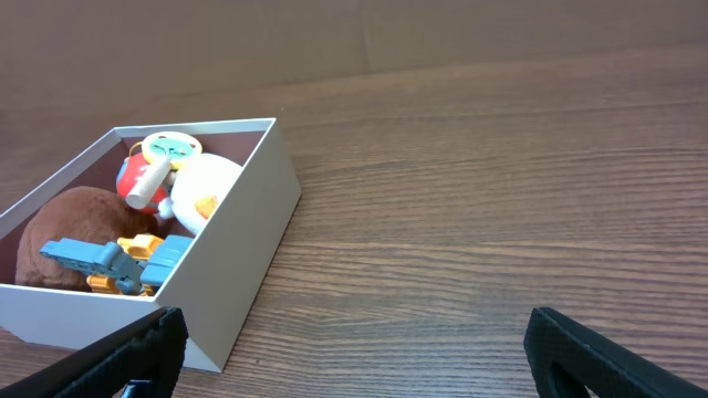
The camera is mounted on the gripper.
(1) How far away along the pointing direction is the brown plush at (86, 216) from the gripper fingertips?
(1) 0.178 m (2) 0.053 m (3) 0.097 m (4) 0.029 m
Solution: (1)
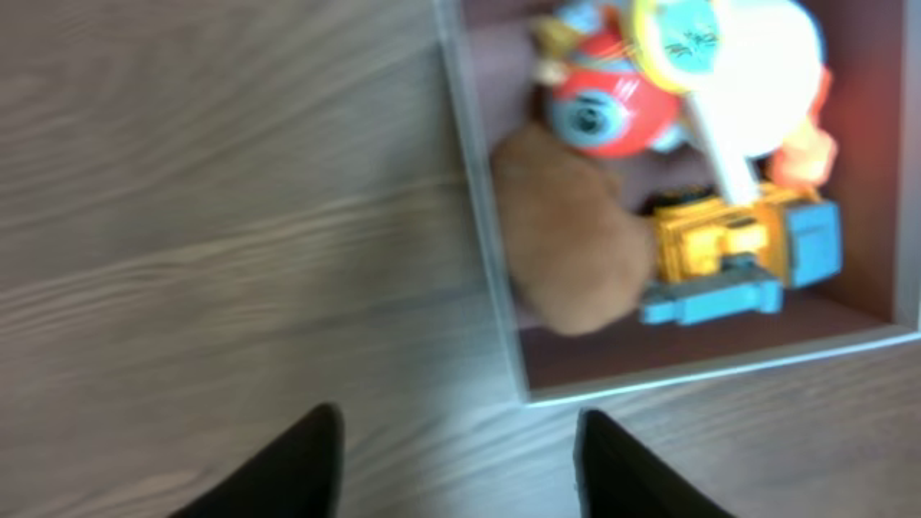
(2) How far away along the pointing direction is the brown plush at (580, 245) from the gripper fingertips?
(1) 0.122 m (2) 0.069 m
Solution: (1)
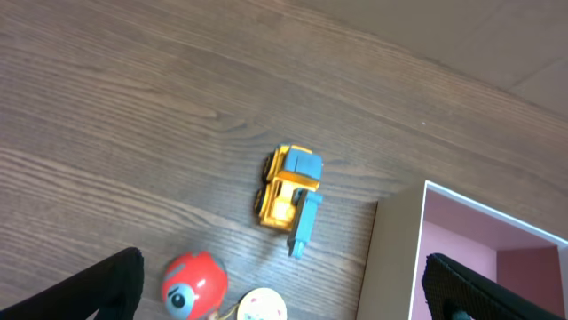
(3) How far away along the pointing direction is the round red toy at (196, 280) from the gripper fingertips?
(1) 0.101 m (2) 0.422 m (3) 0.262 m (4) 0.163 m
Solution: (1)
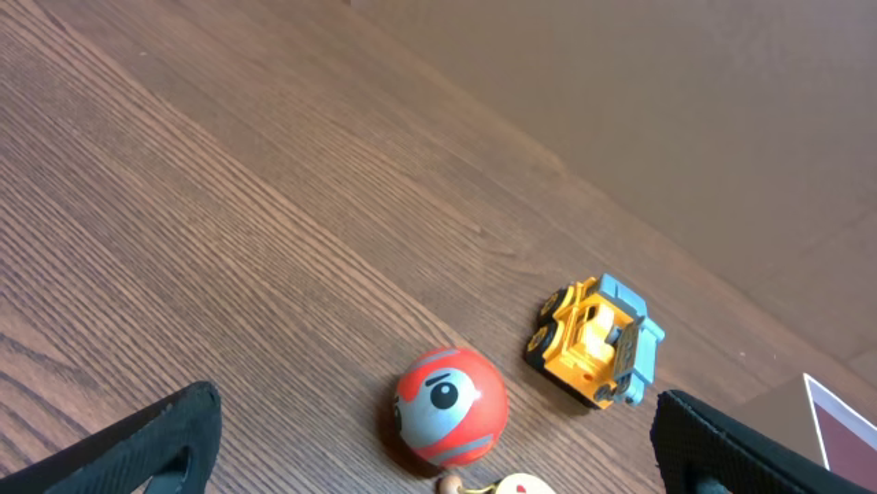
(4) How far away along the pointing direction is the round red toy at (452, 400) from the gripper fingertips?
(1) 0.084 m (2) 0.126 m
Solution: (1)
